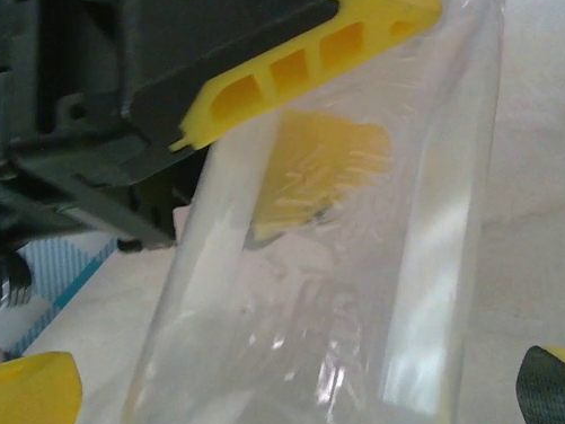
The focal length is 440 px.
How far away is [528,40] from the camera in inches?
16.68

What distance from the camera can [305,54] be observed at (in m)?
0.08

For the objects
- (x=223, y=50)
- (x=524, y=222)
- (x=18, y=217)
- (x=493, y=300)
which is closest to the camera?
(x=223, y=50)

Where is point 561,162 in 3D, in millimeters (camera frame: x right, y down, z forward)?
(207, -36, 322)

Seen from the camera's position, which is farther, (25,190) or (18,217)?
(18,217)

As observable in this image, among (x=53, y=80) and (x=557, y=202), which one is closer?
(x=53, y=80)

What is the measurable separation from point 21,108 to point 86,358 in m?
0.50

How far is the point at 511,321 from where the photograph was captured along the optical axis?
0.898 ft

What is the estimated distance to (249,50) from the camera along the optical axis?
7.6 centimetres

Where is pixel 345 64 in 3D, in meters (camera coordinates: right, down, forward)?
(0.013, -0.030, 0.088)

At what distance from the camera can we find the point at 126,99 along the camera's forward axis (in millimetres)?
74

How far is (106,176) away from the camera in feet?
0.29

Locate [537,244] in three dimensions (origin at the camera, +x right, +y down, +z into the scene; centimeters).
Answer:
(17.3, 2.2, 29.5)

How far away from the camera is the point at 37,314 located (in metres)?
0.66

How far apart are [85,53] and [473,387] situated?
0.888 feet

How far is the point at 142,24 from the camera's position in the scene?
0.255ft

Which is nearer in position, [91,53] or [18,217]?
[91,53]

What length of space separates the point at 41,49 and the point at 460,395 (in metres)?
0.28

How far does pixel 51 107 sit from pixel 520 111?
38.9cm

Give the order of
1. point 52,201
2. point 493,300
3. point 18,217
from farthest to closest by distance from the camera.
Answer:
point 493,300, point 18,217, point 52,201

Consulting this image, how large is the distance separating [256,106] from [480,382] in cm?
24.8

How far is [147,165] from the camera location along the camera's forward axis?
0.09 metres

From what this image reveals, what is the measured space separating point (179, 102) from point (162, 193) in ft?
0.17
